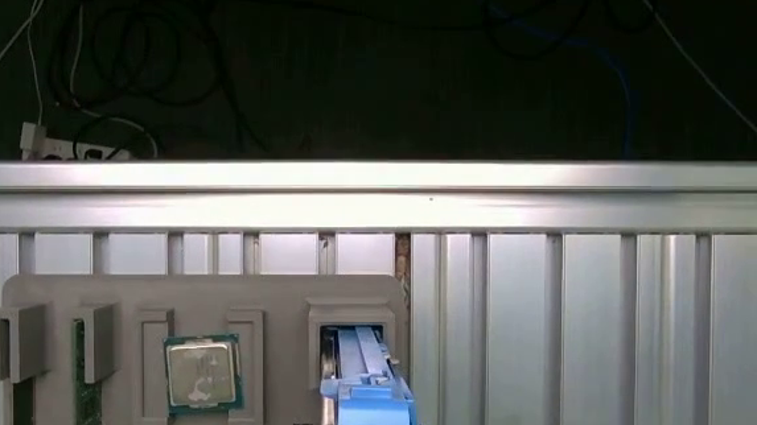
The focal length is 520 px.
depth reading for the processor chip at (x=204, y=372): 254 millimetres
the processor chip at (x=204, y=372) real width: 35 millimetres
